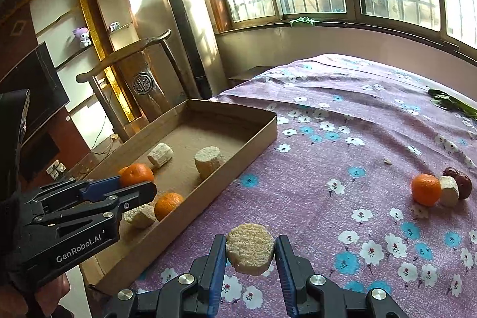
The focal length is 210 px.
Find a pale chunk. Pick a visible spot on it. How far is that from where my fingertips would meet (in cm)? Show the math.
Where the fingertips would meet: at (250, 243), depth ≈ 12.9 cm
Pale chunk: at (249, 243), depth ≈ 11.6 cm
Forward = object depth − fingertip depth = 11.6 − 12.9 = -1.3 cm
Right of the fingertips ≈ -0.1 cm
Down from the fingertips ≈ -0.4 cm
Straight-line distance = √(forward² + right² + down²) = √((-1.3)² + (-0.1)² + (-0.4)²) = 1.4 cm
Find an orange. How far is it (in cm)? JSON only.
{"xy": [169, 201], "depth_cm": 19.4}
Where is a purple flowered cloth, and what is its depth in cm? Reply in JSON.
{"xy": [361, 127], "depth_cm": 27.2}
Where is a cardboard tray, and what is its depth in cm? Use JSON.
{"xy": [243, 131], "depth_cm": 31.2}
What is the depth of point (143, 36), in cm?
134.7
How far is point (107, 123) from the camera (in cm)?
164.8
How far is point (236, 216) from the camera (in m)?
0.21
